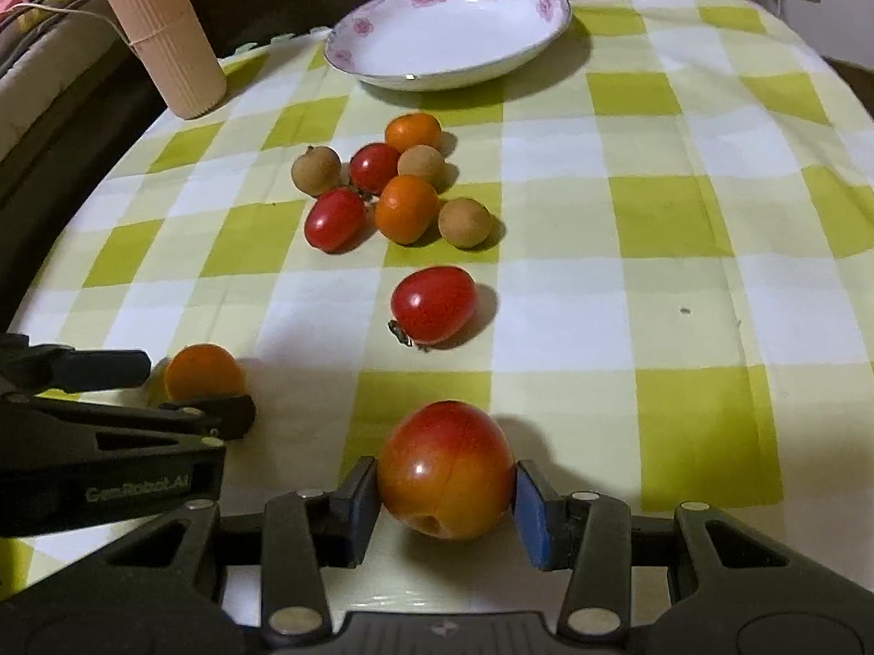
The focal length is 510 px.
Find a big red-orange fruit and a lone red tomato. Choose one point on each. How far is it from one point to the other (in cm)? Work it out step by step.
Big red-orange fruit: at (445, 470), depth ≈ 12.7 cm
Lone red tomato: at (433, 304), depth ≈ 20.2 cm
Gap in the image plane ≈ 4.9 cm
Depth gap = 20.2 - 12.7 = 7.5 cm
Distance = √(gap in the image plane² + depth gap²) = √(4.9² + 7.5²) = 9.0 cm
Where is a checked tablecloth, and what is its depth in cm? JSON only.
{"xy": [678, 208], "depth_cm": 23.0}
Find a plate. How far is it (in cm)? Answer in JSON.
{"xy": [450, 30], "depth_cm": 35.6}
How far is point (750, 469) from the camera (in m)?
0.16
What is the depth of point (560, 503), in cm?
10.4
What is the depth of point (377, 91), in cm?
33.8
